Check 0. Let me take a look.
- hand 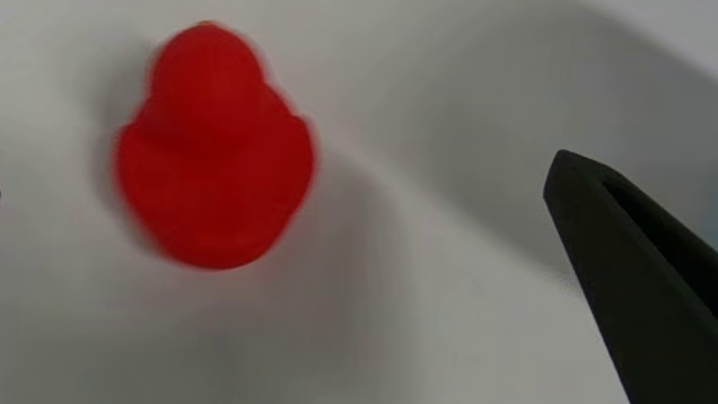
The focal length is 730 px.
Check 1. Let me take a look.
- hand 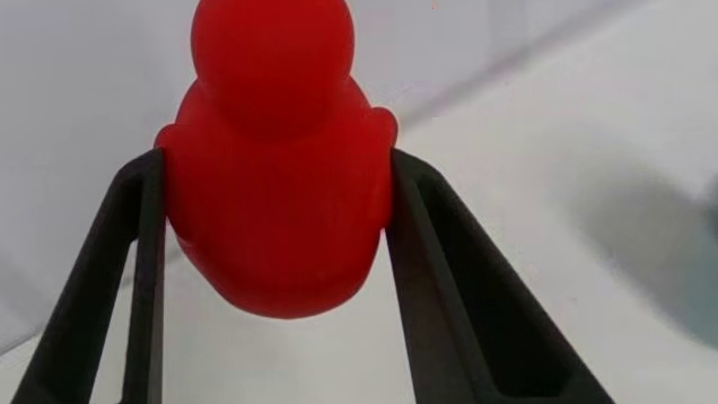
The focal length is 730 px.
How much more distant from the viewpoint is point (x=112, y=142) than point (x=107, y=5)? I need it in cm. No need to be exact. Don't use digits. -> Seven centimetres
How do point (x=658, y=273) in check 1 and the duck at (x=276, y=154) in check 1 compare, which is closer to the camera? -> The duck at (x=276, y=154) in check 1
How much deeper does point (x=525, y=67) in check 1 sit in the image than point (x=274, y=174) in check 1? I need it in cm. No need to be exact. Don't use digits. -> Forty-nine centimetres
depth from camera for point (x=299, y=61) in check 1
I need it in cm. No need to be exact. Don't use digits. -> Ten centimetres
